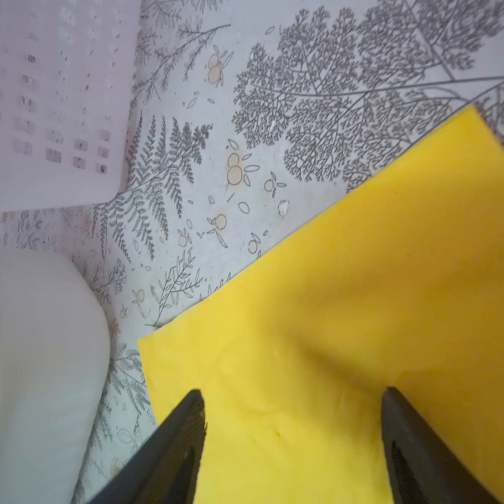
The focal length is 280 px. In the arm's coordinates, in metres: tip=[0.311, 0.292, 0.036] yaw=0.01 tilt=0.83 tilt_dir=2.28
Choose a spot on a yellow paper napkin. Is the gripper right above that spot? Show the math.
Yellow paper napkin: at (418, 306)
Where the gripper would land: (317, 389)
Error right in the image ≈ 0.038 m
Error up in the image ≈ 0.031 m
Image right, in the arm's axes = (cos(yaw), sin(yaw)) = (cos(0.01), sin(0.01)) = (1.000, 0.010)
Image up, in the arm's axes = (-sin(yaw), cos(yaw)) = (-0.010, 1.000)
Move = error right × image right + error up × image up = 0.038 × (1.000, 0.010) + 0.031 × (-0.010, 1.000) = (0.038, 0.031) m
Target = tip + move = (0.311, 0.292) + (0.038, 0.031) = (0.349, 0.323) m
Distance to move = √(0.038² + 0.031²) = 0.049 m
Lined up (within 0.02 m)? 0.049 ≥ 0.02, so no
